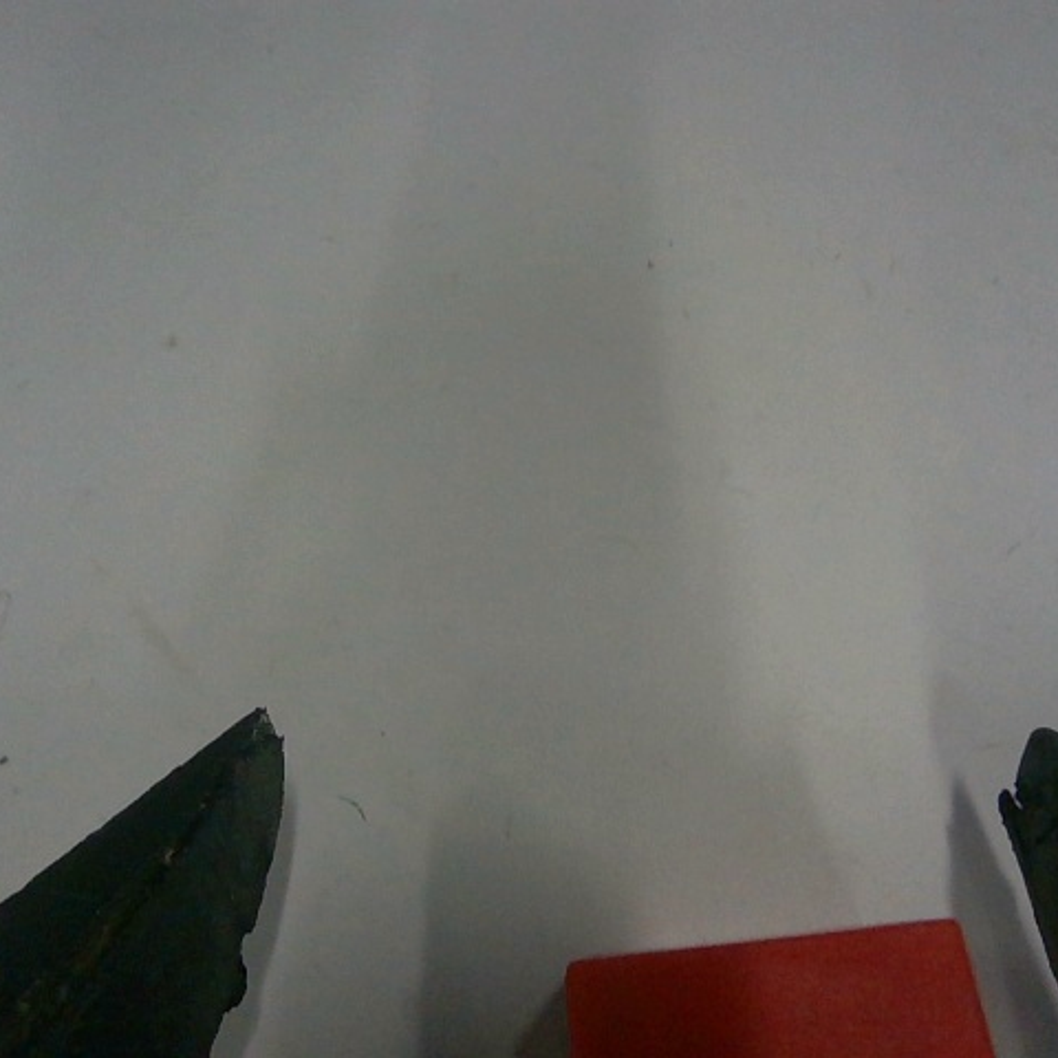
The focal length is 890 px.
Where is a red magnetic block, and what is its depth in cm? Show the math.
Location: (770, 992)
Edge pixels: (565, 987), (979, 987)
Size in the image = 979 - 565 = 414 px
Real size: about 4.0 cm
Distance from the camera = focal length * real size / size in the image = 890 * 4.0 / 414 = 8.6 cm
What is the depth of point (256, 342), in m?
0.154
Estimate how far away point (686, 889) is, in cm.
11.1
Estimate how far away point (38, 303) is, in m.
0.161
